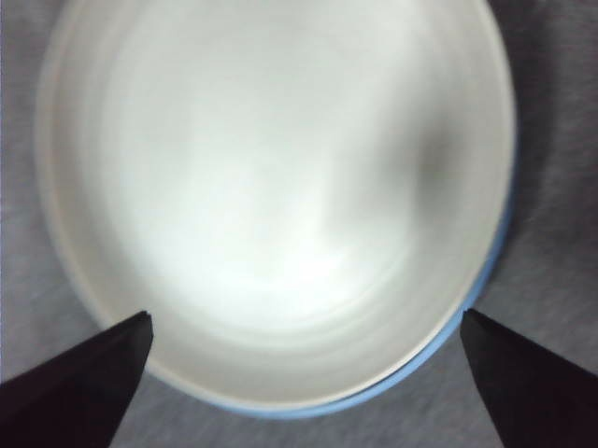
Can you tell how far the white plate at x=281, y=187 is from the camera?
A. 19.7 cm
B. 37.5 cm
A
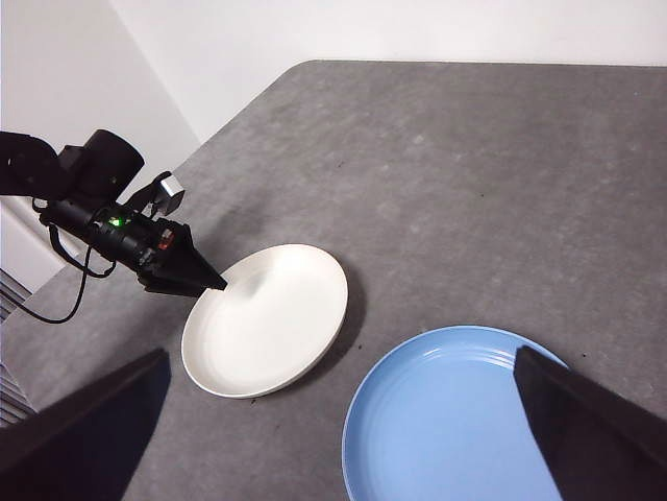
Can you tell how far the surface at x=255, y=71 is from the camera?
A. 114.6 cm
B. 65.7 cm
A
